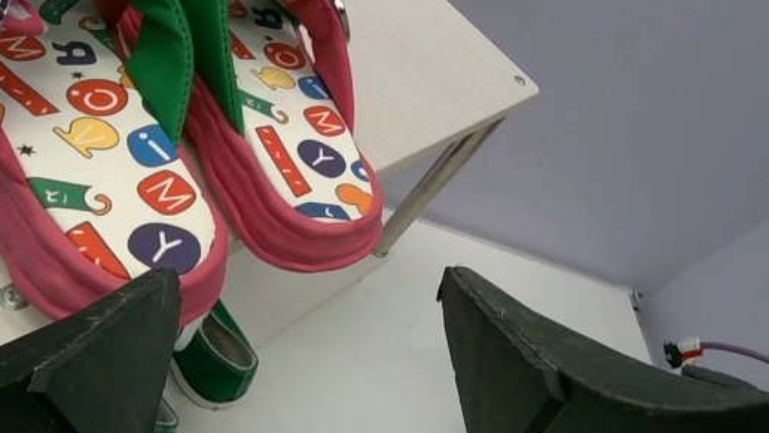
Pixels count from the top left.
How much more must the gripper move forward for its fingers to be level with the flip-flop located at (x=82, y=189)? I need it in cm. 6.1cm
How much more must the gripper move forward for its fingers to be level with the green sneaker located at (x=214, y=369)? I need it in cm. 11.9cm
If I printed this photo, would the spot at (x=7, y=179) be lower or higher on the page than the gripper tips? Higher
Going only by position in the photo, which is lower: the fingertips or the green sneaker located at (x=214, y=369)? The green sneaker located at (x=214, y=369)
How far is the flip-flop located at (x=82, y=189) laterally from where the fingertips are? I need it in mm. Left by 87mm
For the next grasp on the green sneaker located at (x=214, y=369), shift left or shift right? Left
